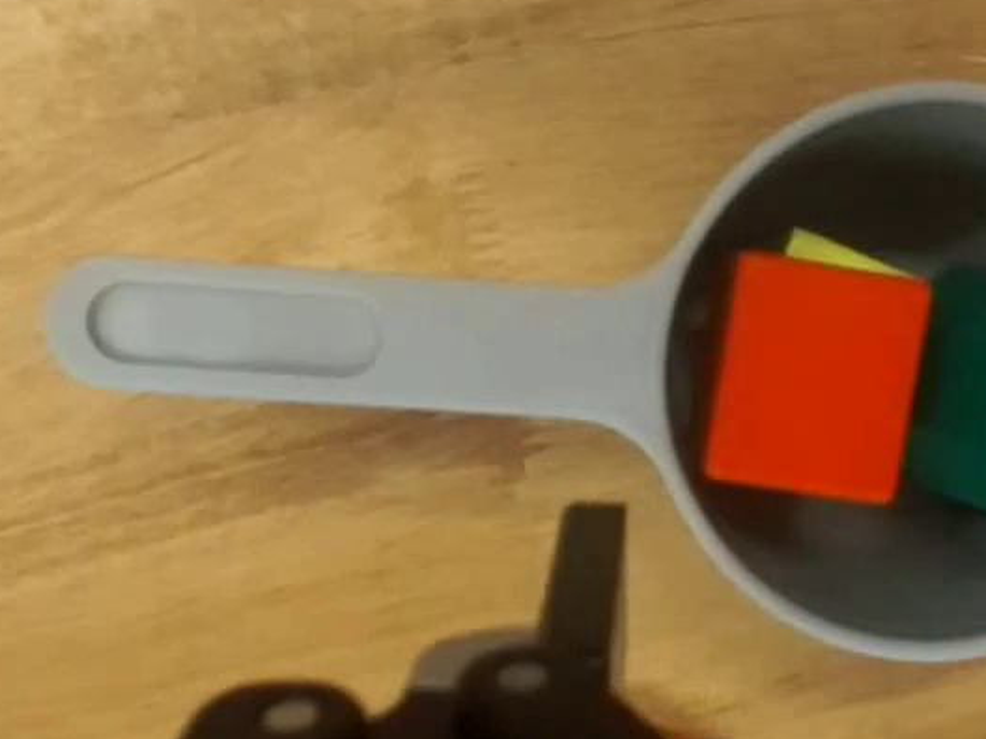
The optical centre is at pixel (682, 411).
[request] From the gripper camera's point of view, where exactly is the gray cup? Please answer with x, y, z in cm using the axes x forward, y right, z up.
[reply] (23.9, 4.6, 4.1)
